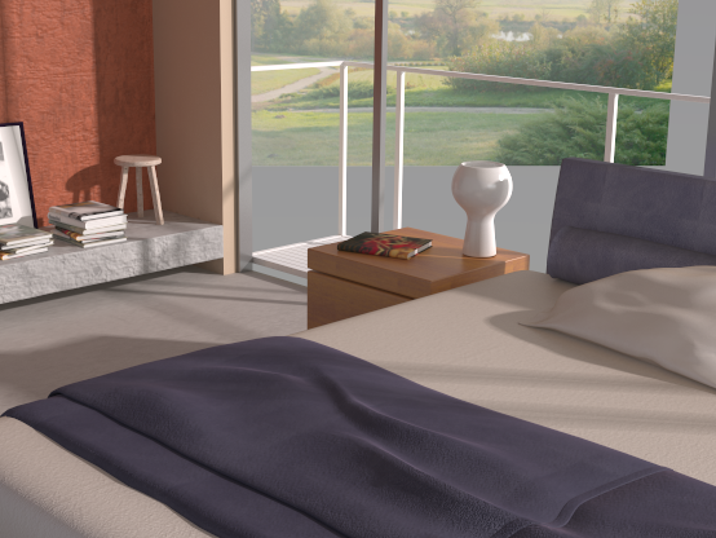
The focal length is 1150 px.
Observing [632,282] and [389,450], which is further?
[632,282]

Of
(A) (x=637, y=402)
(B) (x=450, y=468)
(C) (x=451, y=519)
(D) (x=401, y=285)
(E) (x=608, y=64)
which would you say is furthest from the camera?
(E) (x=608, y=64)

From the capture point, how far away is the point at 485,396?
9.38ft

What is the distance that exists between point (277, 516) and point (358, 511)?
0.16 m

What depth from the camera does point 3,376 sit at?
15.0ft

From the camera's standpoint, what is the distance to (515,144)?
2339cm

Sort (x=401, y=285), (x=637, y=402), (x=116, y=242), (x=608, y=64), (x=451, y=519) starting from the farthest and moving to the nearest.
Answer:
(x=608, y=64) → (x=116, y=242) → (x=401, y=285) → (x=637, y=402) → (x=451, y=519)

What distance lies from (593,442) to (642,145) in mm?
21961

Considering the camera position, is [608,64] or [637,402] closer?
[637,402]

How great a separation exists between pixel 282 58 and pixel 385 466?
20759 millimetres

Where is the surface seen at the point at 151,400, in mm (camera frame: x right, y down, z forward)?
(-477, 304, 2671)

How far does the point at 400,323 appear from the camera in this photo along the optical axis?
11.2 feet

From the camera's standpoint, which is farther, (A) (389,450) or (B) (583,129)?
(B) (583,129)

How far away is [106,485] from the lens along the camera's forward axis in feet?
7.72

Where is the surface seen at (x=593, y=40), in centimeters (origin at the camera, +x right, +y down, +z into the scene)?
(477, -461, 2300)

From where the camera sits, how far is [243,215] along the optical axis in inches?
239

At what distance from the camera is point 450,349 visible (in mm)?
3203

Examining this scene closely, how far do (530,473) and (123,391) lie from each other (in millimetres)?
1006

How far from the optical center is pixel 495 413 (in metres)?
2.73

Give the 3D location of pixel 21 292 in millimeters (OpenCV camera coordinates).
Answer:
(-1535, 109, 5264)

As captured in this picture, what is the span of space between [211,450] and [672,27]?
22.3 m

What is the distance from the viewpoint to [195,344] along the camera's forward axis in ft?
16.4

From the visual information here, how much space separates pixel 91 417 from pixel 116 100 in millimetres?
3708
